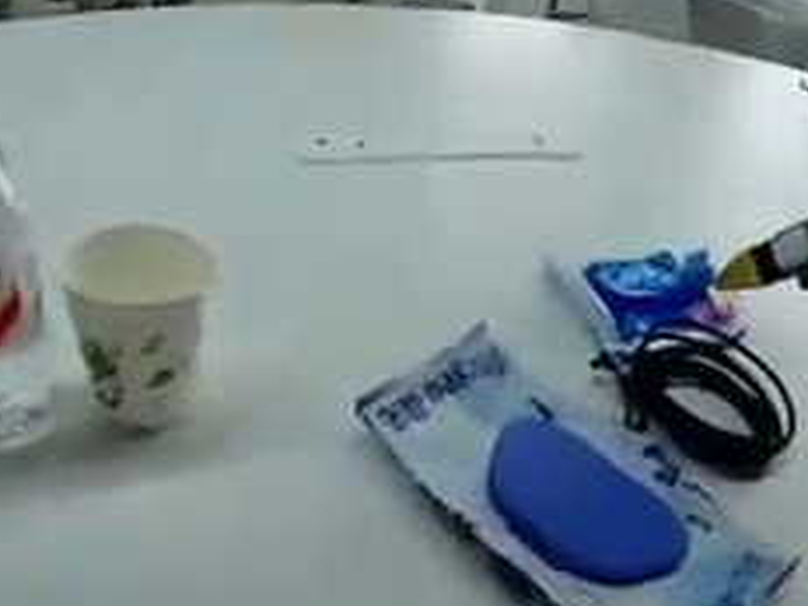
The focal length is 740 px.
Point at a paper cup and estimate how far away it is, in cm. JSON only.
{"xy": [141, 278], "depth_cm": 32.8}
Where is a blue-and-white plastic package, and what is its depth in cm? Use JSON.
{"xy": [445, 411], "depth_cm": 37.4}
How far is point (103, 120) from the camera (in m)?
0.62
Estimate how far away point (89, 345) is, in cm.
31.3
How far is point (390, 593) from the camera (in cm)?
30.4
